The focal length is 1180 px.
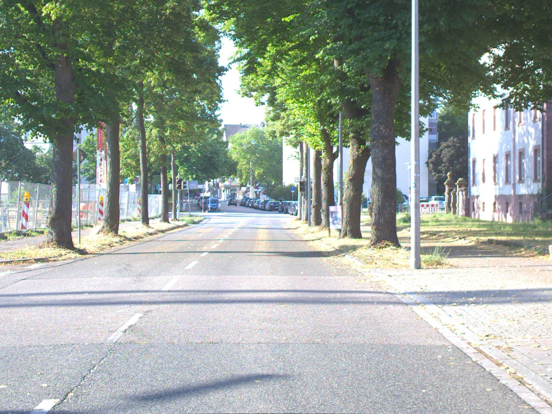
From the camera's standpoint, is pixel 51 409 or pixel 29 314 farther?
pixel 29 314

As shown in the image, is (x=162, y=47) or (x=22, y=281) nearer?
(x=22, y=281)

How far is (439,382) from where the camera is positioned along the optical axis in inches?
354

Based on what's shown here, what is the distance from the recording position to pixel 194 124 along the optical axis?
69112mm

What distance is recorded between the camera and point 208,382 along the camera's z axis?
352 inches

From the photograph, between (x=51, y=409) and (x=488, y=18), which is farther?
(x=488, y=18)

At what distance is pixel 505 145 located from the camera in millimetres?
76686

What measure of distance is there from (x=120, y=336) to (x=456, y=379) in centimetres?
385

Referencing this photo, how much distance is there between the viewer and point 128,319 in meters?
13.2

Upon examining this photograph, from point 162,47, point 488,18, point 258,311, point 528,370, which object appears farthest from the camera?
point 162,47

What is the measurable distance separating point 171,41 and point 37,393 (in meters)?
32.6

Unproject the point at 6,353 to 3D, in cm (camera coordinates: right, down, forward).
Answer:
(-244, 132, 1066)

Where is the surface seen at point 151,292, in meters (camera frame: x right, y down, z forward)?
(-1.76, 1.20, 16.81)

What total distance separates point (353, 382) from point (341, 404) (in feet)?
3.07

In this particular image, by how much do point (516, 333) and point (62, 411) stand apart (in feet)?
19.1

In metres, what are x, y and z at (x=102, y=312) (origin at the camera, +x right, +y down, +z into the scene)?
(-2.09, 1.27, 14.29)

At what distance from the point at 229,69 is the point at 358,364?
48408 mm

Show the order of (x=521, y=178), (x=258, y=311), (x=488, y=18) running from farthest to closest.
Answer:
(x=521, y=178), (x=488, y=18), (x=258, y=311)

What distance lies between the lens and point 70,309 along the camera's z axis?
48.7 feet

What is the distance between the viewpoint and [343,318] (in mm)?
13275

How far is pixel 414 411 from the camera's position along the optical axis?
7843 millimetres

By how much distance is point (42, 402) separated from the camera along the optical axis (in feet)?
26.8

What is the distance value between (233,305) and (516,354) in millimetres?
5126
